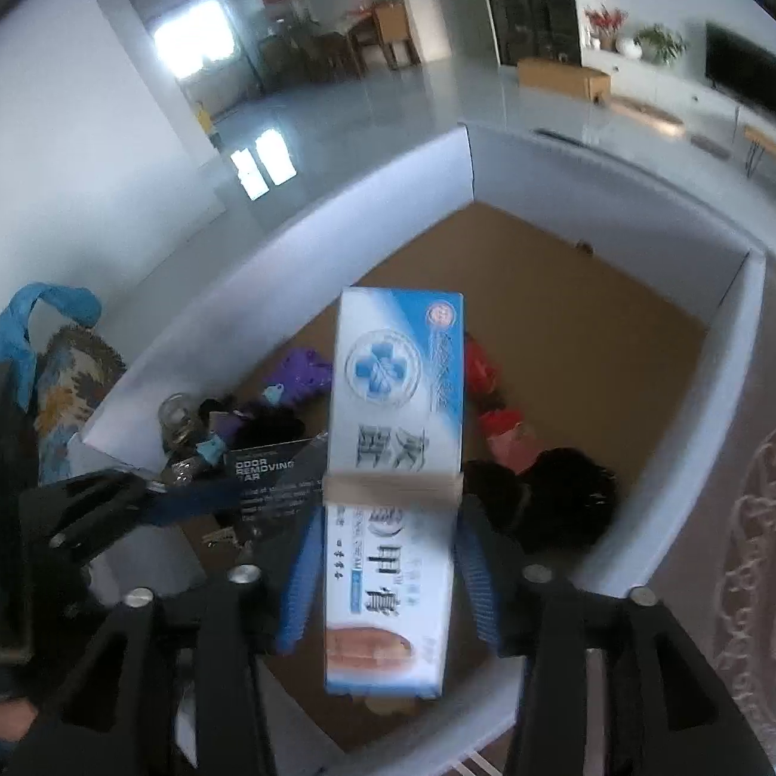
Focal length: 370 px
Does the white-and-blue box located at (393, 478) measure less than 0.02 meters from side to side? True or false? False.
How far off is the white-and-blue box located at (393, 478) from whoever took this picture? Roughly 10.8 centimeters.
